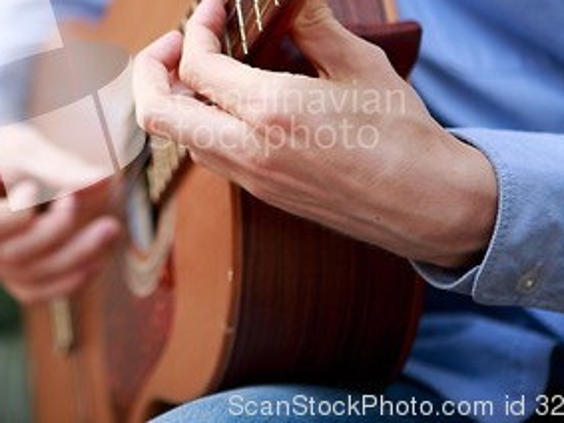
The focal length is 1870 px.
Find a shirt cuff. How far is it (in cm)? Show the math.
Position in the image: (537, 224)
Opposite edges: (517, 304), (559, 136)
Span in the image = √((559 − 517)² + (304 − 136)²) = 173 px
Actual span ≈ 8.7 cm
Depth = focal length × actual span / span in the image = 1870 × 8.7 / 173 = 94.0 cm
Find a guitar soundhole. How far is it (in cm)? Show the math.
Position in the image: (146, 238)
Opposite edges: (142, 168), (148, 294)
Span in the image = √((148 − 142)² + (294 − 168)²) = 126 px
Actual span ≈ 7.8 cm
Depth = focal length × actual span / span in the image = 1870 × 7.8 / 126 = 115.8 cm
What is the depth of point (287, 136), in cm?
89.1
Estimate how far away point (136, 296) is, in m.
1.177
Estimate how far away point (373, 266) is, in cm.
101.7
